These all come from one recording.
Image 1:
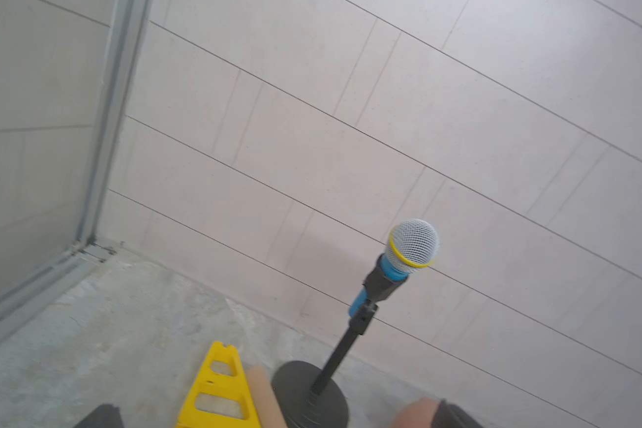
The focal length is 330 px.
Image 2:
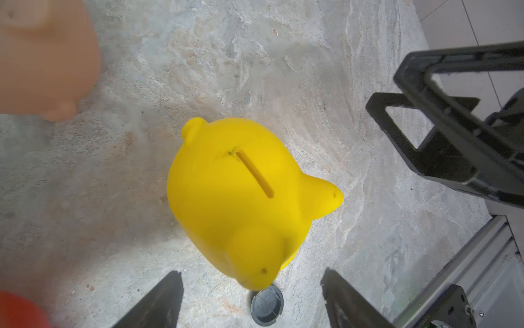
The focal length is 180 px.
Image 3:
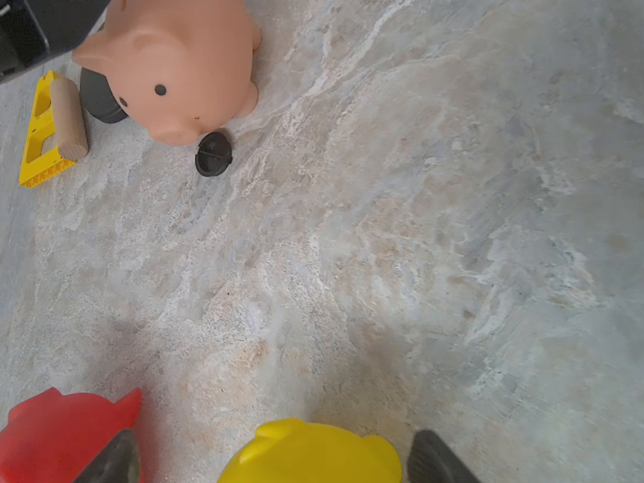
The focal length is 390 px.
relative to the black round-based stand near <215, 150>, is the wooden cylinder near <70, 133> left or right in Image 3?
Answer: left
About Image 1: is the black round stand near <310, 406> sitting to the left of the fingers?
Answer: no
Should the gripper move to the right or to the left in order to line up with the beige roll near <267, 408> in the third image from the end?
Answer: left
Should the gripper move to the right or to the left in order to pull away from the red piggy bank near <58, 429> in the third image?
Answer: right
